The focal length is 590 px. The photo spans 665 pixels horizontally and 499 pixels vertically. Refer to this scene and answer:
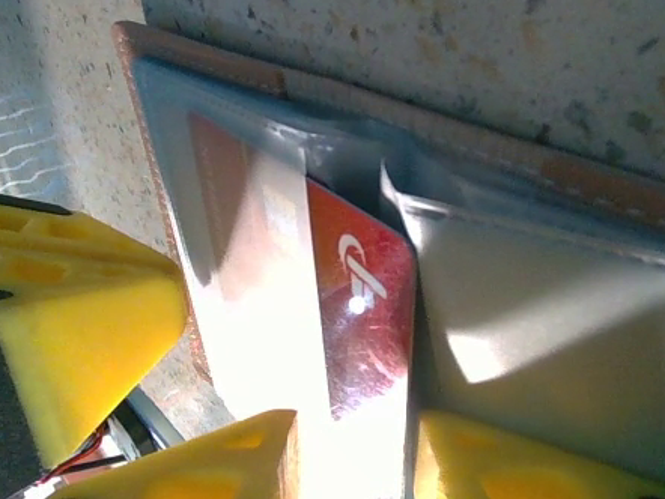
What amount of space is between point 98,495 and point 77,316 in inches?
1.98

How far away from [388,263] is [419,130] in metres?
0.02

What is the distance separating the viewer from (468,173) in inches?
2.61

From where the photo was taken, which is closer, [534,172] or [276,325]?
[534,172]

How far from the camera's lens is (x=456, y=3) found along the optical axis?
0.06 metres

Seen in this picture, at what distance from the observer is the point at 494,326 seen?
0.07 meters

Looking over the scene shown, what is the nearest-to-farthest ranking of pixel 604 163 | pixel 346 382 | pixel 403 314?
pixel 604 163
pixel 403 314
pixel 346 382

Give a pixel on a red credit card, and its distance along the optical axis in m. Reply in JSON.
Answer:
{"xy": [369, 304], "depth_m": 0.087}

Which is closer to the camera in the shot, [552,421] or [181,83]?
[552,421]

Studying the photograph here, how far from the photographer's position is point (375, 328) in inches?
3.52

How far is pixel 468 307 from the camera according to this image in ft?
0.24

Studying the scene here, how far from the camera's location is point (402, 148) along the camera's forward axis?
0.238ft

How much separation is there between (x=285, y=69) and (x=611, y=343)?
59mm

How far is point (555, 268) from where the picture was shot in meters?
0.06

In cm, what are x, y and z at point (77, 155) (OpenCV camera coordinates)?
(-9.3, -3.4, 21.5)

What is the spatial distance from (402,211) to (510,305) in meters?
0.02

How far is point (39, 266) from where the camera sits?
116 mm

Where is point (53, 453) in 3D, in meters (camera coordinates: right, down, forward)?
(-0.052, 0.038, 0.112)
